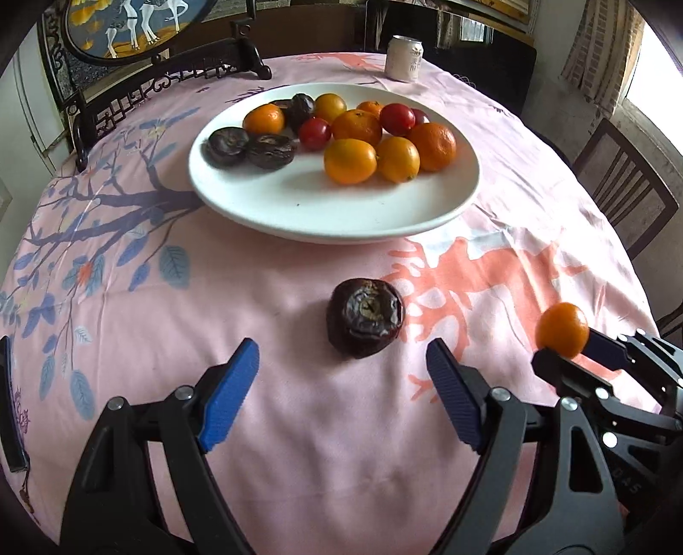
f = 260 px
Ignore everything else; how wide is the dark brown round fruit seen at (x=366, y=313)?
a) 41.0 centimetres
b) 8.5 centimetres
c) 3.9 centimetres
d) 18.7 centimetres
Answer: c
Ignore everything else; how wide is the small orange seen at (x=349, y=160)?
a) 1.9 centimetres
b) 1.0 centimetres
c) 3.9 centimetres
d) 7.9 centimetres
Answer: c
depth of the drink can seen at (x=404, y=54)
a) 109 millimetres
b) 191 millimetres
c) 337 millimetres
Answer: c
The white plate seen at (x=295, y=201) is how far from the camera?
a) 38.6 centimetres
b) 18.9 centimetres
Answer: b
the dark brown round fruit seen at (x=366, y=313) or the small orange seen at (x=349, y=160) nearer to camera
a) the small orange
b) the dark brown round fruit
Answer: b
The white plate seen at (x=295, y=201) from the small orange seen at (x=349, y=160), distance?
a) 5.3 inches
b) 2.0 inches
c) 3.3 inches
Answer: b
